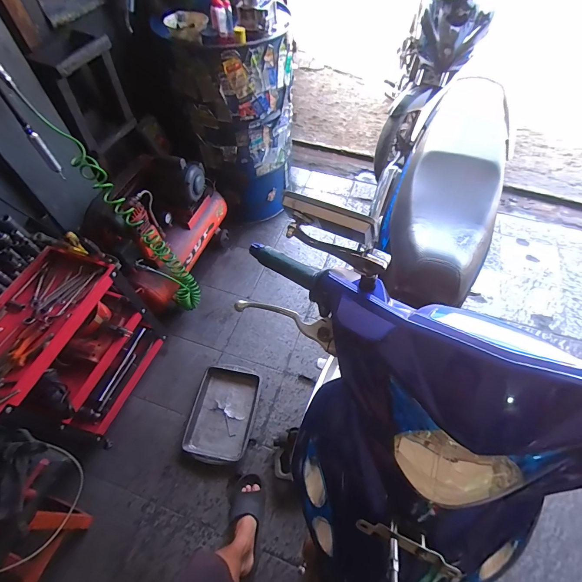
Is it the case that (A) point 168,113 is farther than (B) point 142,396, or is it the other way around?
(A) point 168,113

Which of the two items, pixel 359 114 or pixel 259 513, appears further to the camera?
pixel 359 114

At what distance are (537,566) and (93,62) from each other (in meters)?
2.154

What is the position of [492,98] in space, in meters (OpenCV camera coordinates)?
(0.614, -0.586, 0.991)

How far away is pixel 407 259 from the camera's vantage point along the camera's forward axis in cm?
83.4

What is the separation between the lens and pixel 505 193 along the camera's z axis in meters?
2.064

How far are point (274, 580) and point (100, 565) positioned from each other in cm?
55.8

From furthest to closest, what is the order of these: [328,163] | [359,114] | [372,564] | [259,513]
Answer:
[359,114] → [328,163] → [259,513] → [372,564]

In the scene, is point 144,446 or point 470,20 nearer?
point 144,446

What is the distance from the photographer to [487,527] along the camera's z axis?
0.464m

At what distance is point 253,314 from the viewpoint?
5.089ft

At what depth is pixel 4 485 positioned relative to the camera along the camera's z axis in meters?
0.800

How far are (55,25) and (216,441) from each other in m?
1.506

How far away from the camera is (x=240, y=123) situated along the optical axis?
136.6 cm

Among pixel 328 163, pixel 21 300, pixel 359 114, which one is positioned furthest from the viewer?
pixel 359 114

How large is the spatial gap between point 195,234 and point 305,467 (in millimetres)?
1194

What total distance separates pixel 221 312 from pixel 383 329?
4.062 ft

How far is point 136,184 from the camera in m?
1.343

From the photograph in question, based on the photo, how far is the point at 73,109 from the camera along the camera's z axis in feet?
3.500

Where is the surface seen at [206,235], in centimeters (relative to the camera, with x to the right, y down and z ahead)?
(-40.9, -26.7, 157.0)

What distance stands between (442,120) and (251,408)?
119.8 centimetres

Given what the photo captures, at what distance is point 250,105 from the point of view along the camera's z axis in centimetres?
131.3

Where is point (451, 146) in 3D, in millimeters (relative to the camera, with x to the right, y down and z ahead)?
(455, -412, 926)
